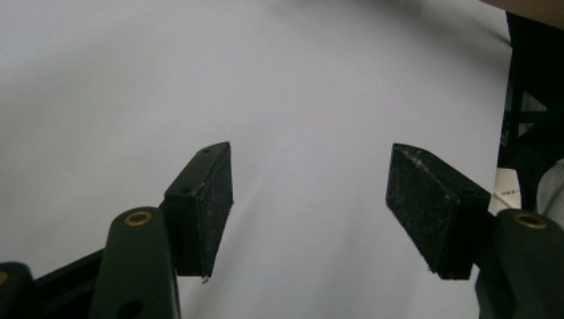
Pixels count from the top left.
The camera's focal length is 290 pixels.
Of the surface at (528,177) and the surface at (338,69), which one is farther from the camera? For the surface at (338,69) versus the surface at (528,177), the deeper object is the surface at (528,177).
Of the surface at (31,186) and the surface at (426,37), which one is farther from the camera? For the surface at (426,37) versus the surface at (31,186), the deeper object is the surface at (426,37).
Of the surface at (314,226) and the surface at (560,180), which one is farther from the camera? For the surface at (560,180) versus the surface at (314,226), the deeper object is the surface at (560,180).
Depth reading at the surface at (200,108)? The surface at (200,108) sits 0.188 m from the camera.
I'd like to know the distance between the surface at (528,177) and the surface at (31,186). From the surface at (528,177) to the surface at (31,186) it is 0.418 m.
